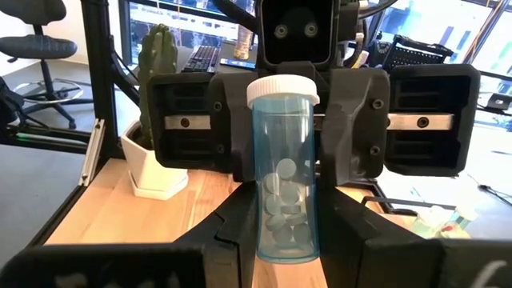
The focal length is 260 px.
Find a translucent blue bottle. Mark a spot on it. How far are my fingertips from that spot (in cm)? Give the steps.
Where the fingertips would meet: at (286, 188), depth ≈ 10.9 cm
Translucent blue bottle: at (283, 98), depth ≈ 9.4 cm
Forward = object depth − fingertip depth = 9.4 − 10.9 = -1.5 cm
Right of the fingertips ≈ -0.3 cm
Down from the fingertips ≈ -3.5 cm
Distance = √(forward² + right² + down²) = √((-1.5)² + (-0.3)² + (-3.5)²) = 3.8 cm
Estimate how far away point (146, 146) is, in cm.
51.5
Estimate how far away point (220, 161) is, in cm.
17.4
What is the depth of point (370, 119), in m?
0.140
